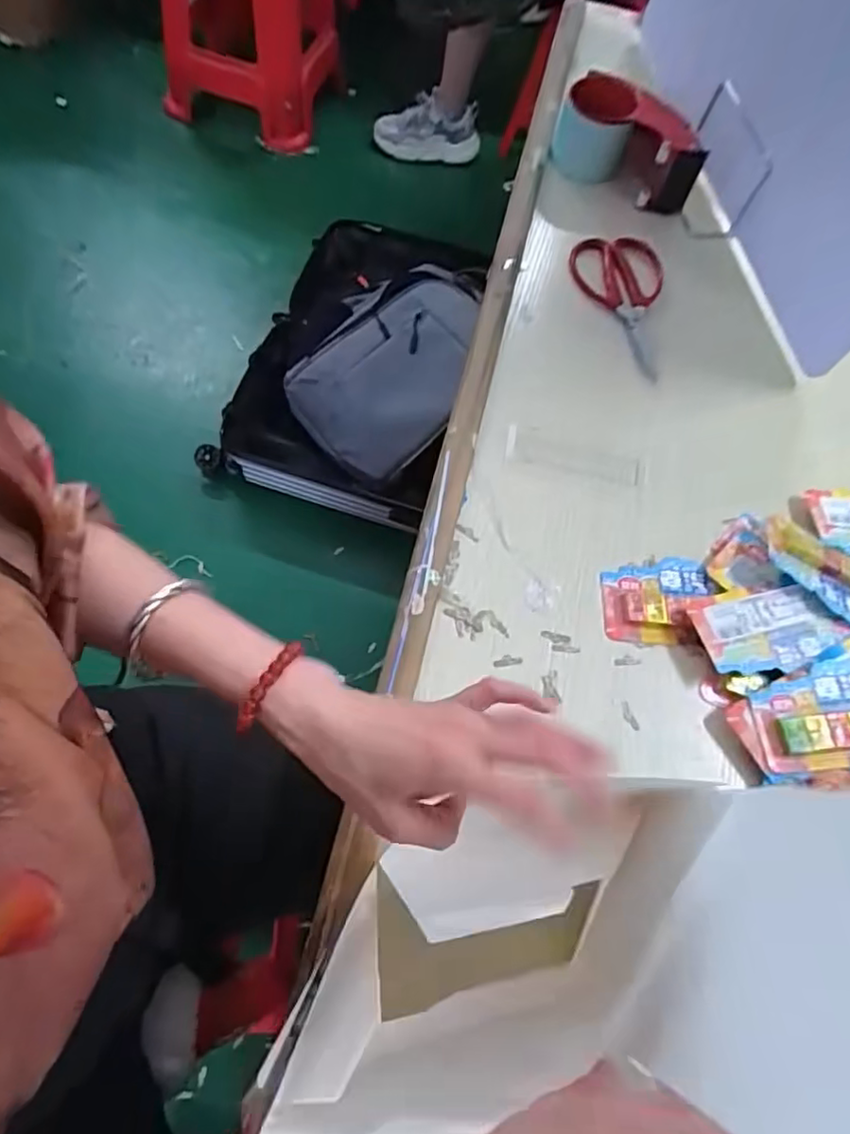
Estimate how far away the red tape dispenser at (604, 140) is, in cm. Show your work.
Opposite edges: (559, 112), (697, 175)
Real size ~ 16.7 cm
Size in the image = sqrt((697 - 559)**2 + (175 - 112)**2) = 152 px
Focal length ~ 610 px
Depth = focal length * real size / size in the image = 610 * 16.7 / 152 = 67.0 cm
